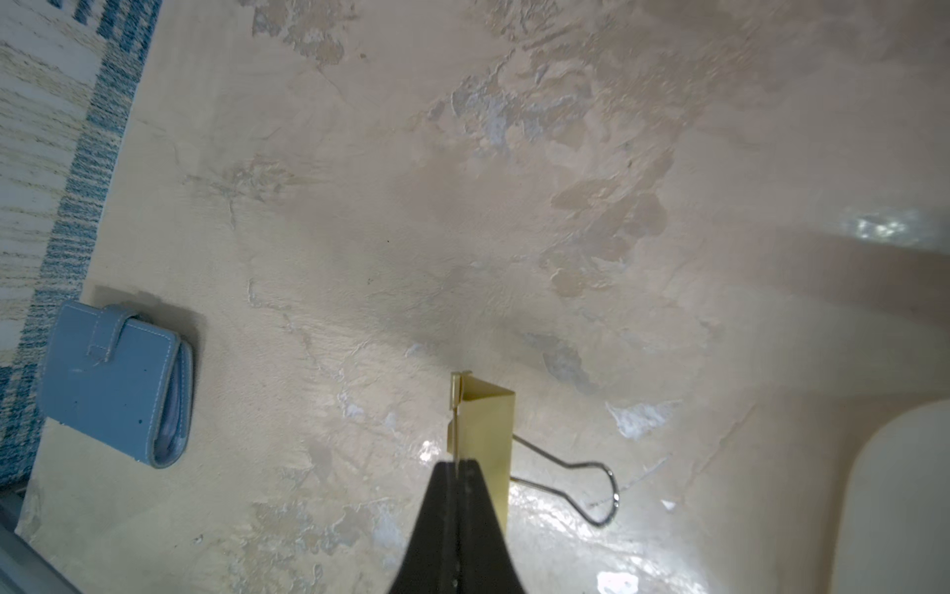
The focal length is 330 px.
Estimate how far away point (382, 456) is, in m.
0.17
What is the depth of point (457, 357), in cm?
16.5
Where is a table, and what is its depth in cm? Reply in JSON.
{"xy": [411, 206], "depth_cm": 17.3}
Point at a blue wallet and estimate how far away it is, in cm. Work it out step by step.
Location: (115, 380)
Edges: (93, 438), (149, 323)
Span in pixels = sqrt((149 - 93)^2 + (438 - 323)^2) = 128 px
True span: about 7.5 cm
Depth = focal length * true span / span in pixels = 330 * 7.5 / 128 = 19.3 cm
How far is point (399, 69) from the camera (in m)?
0.18
